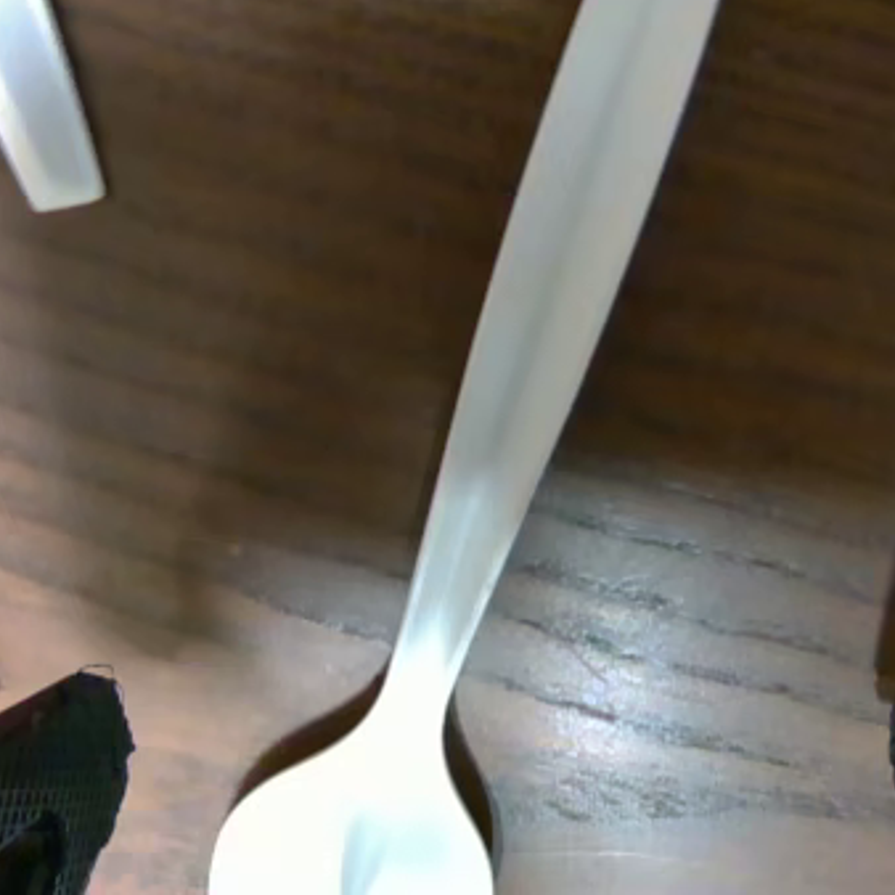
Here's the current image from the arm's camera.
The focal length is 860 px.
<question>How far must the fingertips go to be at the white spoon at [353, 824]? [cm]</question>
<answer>2.8 cm</answer>
